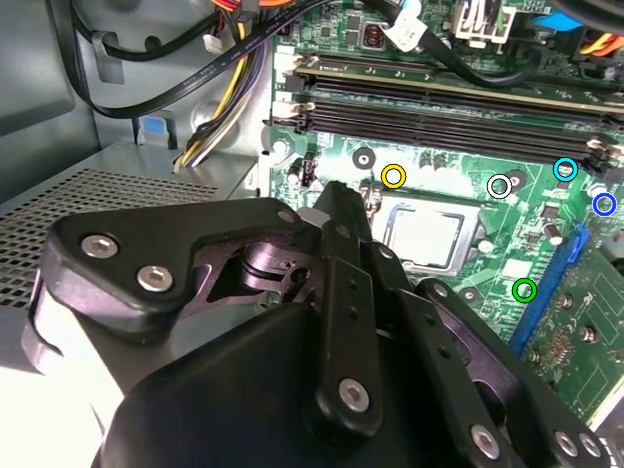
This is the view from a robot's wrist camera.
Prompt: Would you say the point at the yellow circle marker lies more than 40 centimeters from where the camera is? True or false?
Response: false

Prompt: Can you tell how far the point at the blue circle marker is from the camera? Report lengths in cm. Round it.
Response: 19 centimeters

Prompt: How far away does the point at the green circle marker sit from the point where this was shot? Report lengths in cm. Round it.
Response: 22 centimeters

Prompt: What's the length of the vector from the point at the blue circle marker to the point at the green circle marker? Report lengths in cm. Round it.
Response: 6 centimeters

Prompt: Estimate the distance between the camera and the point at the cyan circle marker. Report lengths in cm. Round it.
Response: 18 centimeters

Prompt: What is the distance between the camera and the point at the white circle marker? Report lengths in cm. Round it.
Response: 19 centimeters

